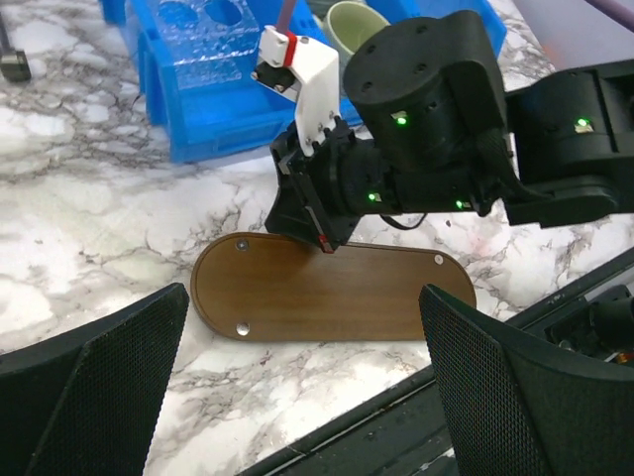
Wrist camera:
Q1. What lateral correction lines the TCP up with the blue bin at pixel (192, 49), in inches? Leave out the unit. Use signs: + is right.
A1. -4.5

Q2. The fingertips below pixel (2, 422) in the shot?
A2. no

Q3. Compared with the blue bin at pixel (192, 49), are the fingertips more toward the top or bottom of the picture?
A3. bottom

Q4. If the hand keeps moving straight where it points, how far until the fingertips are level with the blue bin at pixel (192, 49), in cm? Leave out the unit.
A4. 29.4

